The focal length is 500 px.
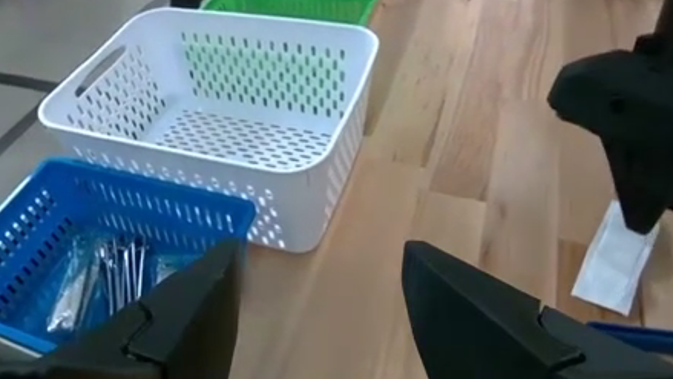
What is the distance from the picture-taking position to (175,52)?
395 millimetres

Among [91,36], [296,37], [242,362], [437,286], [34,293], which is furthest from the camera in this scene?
[91,36]

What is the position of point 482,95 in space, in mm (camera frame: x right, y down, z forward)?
(119, -78, 425)

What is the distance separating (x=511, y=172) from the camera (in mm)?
365

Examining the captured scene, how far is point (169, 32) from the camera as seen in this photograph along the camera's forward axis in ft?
1.26

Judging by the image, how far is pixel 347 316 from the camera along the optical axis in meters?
0.29

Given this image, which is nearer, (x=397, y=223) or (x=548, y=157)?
(x=397, y=223)

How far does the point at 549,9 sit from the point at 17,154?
1.79 meters

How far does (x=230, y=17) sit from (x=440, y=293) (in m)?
0.33

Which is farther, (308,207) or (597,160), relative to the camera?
(597,160)

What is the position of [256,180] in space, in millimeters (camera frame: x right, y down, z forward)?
(-43, -5, 261)

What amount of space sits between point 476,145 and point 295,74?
146 mm

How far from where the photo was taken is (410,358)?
273mm

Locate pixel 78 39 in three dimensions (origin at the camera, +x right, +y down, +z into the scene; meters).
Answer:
(-1.225, -0.716, 2.226)

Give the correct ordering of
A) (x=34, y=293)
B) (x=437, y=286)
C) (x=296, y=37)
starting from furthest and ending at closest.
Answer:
(x=296, y=37), (x=34, y=293), (x=437, y=286)

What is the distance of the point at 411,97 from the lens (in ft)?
1.40

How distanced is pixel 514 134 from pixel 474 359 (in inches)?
13.33

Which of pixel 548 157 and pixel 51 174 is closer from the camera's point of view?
pixel 51 174

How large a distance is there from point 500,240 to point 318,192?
12.5cm

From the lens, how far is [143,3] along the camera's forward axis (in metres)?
2.44

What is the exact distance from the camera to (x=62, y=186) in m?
0.31

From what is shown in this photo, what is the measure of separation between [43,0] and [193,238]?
9.474ft

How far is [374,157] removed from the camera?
379 millimetres
